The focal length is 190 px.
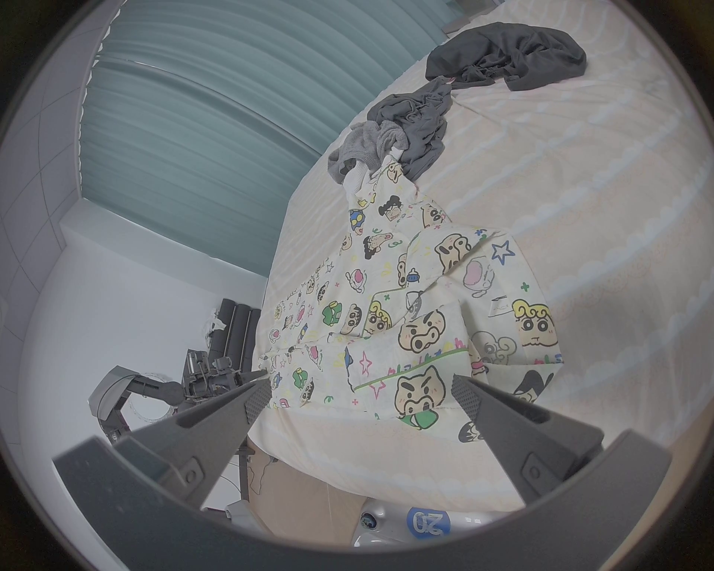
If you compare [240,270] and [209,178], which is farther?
[240,270]

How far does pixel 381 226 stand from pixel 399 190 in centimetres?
6.8

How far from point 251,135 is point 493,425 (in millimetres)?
1743

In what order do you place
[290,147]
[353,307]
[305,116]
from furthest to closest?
[290,147] → [305,116] → [353,307]

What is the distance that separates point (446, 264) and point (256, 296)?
239.0 cm

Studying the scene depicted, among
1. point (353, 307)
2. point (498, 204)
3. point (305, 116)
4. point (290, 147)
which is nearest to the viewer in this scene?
point (498, 204)

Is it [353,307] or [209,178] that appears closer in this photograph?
[353,307]

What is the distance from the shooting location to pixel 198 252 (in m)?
1.81

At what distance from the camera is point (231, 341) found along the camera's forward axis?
1719 mm

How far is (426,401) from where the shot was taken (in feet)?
0.43

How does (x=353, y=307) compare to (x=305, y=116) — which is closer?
(x=353, y=307)

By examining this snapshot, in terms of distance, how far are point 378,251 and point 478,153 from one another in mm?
219

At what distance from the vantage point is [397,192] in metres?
0.30

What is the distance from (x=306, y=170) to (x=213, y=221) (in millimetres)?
1087

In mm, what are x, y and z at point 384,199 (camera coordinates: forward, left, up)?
(323, -50, 153)

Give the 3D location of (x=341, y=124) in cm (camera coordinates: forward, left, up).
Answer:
(111.6, 10.8, 113.5)

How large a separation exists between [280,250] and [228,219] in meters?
1.24

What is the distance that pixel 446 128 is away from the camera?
0.957 ft

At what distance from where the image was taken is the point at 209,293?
1.79 metres

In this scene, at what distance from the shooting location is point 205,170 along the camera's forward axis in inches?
47.09

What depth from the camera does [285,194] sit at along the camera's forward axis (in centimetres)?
154.5

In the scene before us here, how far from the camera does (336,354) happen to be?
0.28 meters

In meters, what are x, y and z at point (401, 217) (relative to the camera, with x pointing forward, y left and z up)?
(0.268, -0.066, 0.099)
